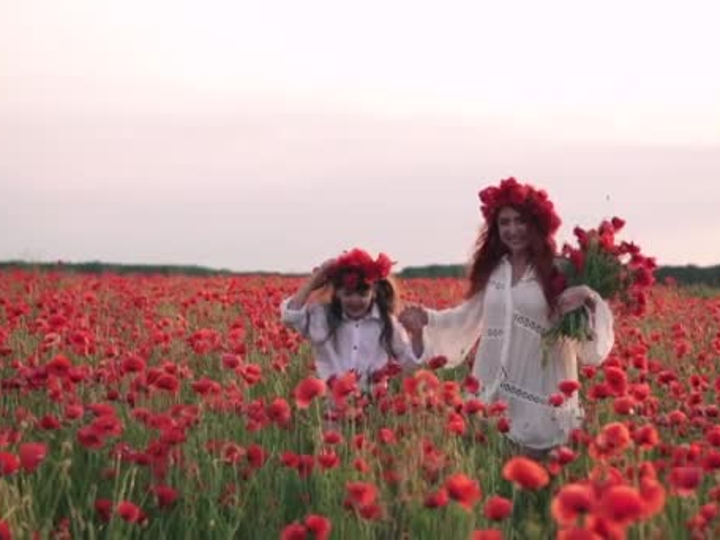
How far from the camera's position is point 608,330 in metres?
5.41

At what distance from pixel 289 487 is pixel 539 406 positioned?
1.75m

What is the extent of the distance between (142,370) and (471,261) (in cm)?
199

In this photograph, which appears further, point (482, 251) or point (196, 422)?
point (482, 251)

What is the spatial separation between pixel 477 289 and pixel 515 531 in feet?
7.23

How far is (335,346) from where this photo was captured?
6.03m

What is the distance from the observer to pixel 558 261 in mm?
5732

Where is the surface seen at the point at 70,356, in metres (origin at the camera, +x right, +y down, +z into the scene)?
(-2.18, 0.65, 8.04)

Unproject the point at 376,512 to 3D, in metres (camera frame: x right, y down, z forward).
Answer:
(0.05, 0.77, 3.35)

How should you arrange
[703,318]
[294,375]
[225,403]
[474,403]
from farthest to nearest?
[703,318]
[294,375]
[225,403]
[474,403]

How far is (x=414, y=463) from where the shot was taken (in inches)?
147

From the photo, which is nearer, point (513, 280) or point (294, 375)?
point (513, 280)

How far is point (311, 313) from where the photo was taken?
6.02m

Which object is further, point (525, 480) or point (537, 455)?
point (537, 455)

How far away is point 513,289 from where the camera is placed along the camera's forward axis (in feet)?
19.0

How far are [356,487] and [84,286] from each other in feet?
36.9

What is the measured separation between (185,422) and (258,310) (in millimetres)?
5452

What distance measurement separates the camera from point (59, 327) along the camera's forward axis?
24.8ft

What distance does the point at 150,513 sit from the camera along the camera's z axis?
4.30 metres

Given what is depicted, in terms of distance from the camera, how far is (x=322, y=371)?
600cm

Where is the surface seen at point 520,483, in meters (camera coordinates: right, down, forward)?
(0.42, 0.56, 2.76)

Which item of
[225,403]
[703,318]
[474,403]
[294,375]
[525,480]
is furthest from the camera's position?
[703,318]

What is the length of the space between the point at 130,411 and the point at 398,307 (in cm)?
161
